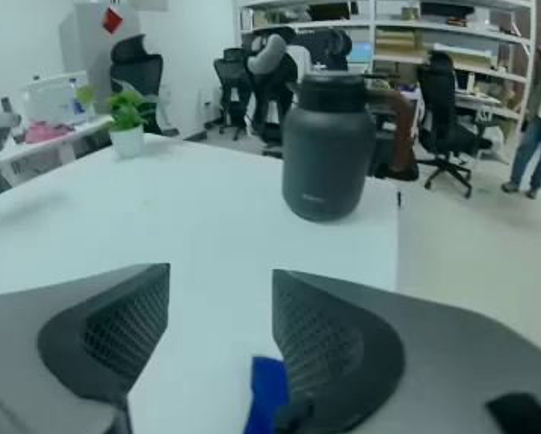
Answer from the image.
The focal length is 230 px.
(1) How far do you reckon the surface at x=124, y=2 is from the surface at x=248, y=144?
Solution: 203 cm
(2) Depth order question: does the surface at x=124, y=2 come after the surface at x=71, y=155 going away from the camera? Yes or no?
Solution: yes
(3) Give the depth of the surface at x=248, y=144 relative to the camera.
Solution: 261 cm
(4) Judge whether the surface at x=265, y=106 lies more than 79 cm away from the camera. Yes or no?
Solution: yes
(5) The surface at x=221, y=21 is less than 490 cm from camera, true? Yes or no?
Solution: yes
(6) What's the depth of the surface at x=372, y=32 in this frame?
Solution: 208 cm
